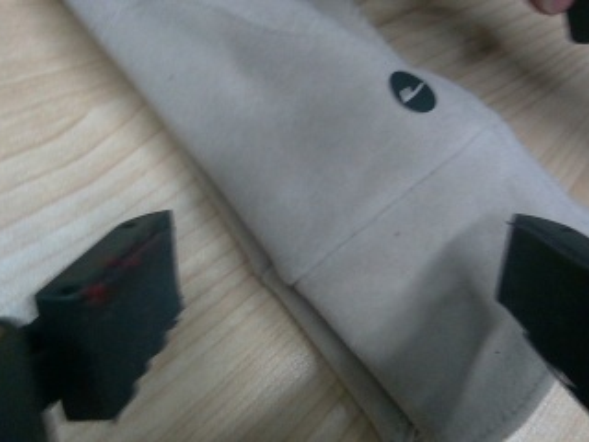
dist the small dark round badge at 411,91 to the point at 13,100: 4.5 in
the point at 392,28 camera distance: 6.6 in
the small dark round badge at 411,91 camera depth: 4.1 in
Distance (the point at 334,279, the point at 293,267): 0.4 in
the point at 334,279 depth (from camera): 3.6 in
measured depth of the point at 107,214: 4.3 in
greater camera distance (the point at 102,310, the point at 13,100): The point at 13,100
